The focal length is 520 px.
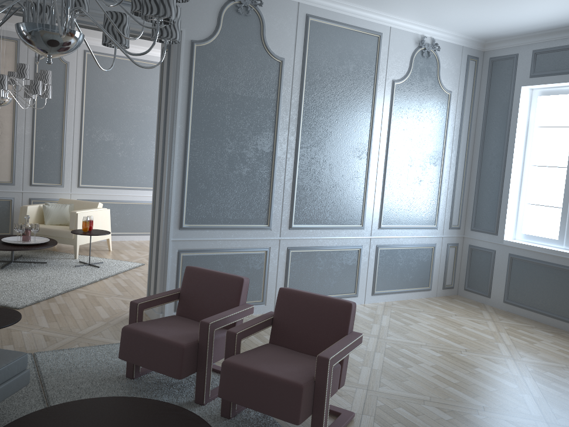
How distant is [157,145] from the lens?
13.4 ft

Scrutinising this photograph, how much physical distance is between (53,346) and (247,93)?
2.34 meters

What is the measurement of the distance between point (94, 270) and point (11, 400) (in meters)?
2.97

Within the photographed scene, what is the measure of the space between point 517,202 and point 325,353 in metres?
3.74

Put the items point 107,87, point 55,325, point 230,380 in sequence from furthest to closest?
point 107,87
point 55,325
point 230,380

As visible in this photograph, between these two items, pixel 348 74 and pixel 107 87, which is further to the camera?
pixel 107 87

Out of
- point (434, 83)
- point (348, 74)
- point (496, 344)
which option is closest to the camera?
point (496, 344)

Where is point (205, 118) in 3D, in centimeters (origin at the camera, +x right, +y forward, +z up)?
(-61, 402, 74)

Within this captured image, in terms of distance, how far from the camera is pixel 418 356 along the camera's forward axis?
12.5ft

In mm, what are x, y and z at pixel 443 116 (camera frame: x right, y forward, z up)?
(1645, 5355, 1001)

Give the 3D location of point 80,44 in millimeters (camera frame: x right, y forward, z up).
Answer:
(-759, 1915, 629)

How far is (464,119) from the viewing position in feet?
18.1

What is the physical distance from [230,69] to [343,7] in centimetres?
124

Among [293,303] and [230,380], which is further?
[293,303]

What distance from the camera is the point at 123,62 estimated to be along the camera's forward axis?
7137 mm

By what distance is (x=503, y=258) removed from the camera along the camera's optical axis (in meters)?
5.32

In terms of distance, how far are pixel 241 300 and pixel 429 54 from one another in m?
3.36

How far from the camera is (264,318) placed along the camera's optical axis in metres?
2.88

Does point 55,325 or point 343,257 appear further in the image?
point 343,257

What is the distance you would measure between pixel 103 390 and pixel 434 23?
4.23 meters

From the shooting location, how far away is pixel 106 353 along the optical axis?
3.37 metres

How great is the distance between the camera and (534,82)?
5049 mm

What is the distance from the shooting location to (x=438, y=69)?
5225 mm
